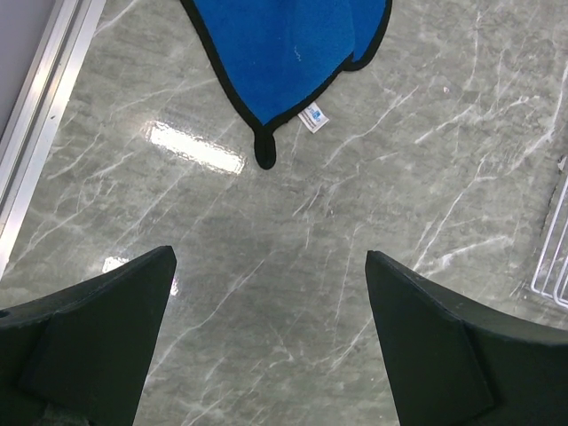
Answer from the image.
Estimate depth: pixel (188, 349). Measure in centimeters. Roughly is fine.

Estimated at 32 centimeters.

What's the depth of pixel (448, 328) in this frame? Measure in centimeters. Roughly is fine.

8 centimeters from the camera.

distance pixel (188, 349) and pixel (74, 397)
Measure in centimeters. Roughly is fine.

I get 25 centimeters.

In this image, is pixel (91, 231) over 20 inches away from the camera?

no

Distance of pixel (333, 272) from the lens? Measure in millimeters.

About 344 millimeters.

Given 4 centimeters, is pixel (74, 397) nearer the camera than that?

no

